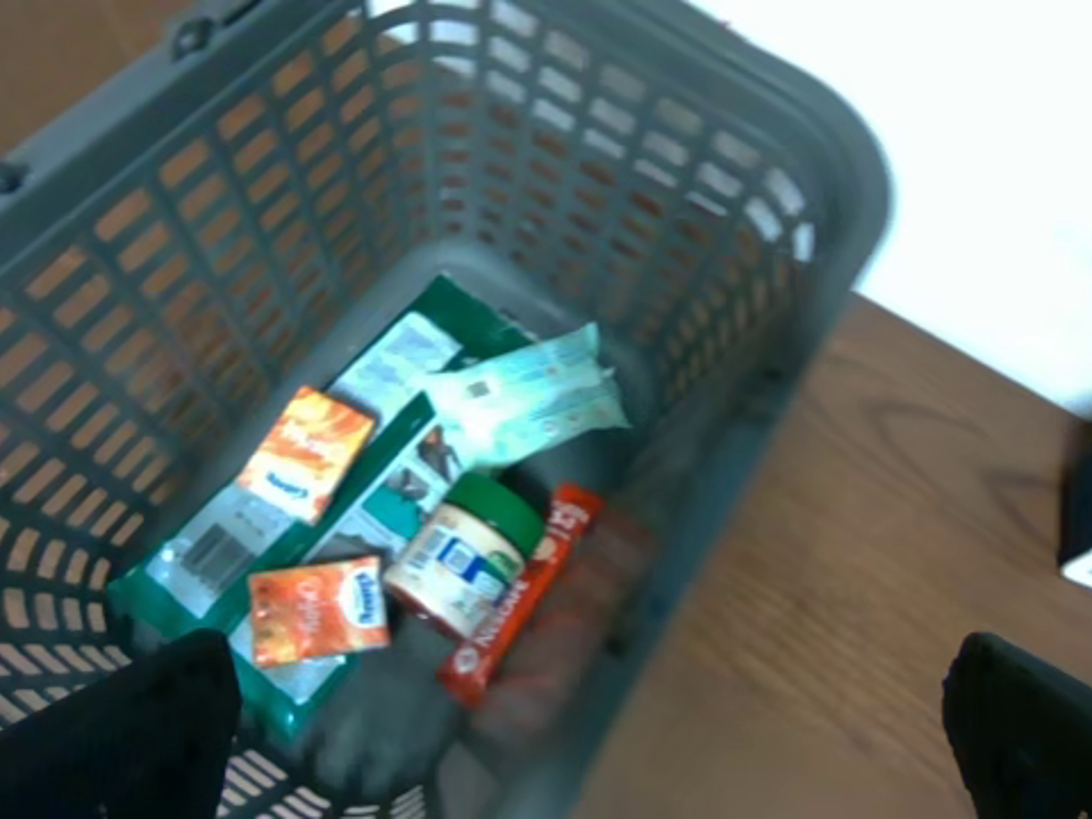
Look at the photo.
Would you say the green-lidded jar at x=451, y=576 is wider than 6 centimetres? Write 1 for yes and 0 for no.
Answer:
1
